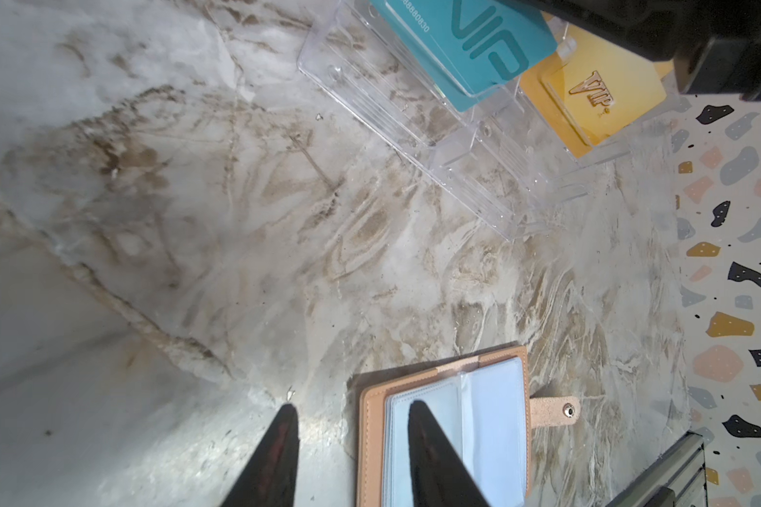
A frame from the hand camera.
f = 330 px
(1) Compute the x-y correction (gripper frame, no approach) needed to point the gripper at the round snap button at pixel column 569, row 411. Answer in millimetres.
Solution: right by 181 millimetres, down by 153 millimetres
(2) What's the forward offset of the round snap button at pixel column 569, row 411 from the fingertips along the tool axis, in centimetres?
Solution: about 11.8 centimetres
